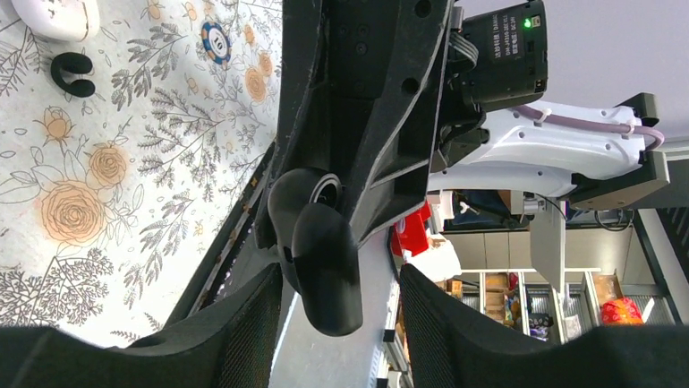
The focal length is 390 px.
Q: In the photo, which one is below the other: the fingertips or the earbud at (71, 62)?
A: the fingertips
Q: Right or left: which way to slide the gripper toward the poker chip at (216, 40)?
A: left
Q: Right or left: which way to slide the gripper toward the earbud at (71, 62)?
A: left
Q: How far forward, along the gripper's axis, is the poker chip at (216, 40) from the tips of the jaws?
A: 29.9 centimetres
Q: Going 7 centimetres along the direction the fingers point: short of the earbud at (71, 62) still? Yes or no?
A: yes
